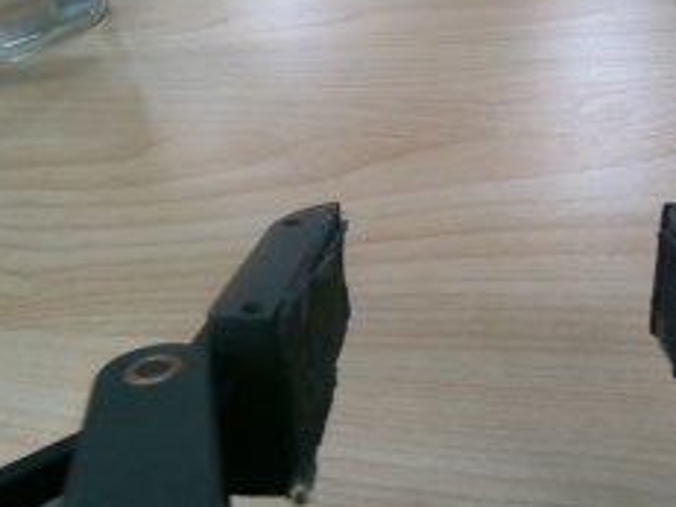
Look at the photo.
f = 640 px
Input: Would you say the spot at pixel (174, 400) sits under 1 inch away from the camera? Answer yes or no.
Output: No
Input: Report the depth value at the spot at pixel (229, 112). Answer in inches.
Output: 9.8 inches
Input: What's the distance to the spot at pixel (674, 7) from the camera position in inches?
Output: 9.6 inches
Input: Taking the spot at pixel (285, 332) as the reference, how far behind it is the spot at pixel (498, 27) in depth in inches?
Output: 7.2 inches
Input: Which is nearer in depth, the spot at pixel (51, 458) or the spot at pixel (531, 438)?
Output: The spot at pixel (51, 458)
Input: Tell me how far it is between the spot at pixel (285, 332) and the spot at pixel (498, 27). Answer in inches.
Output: 8.8 inches
